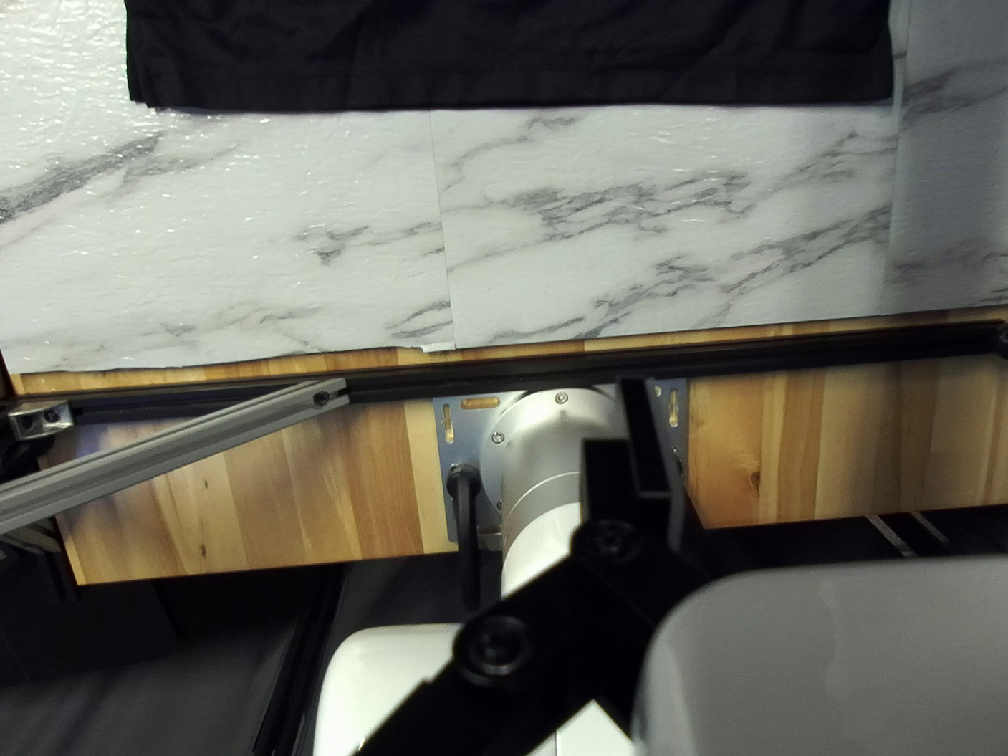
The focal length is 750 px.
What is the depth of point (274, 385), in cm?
53.1
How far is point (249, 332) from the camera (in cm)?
52.0
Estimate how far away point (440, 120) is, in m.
0.48
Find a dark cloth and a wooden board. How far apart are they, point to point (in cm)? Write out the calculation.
Dark cloth: at (224, 54), depth ≈ 45.6 cm
Wooden board: at (888, 436), depth ≈ 58.5 cm
Difference across the image ≈ 51.8 cm
Depth difference = 58.5 − 45.6 = 12.9 cm
Total distance = √(difference across the image² + depth difference²) = √(51.8² + 12.9²) = 53.4 cm
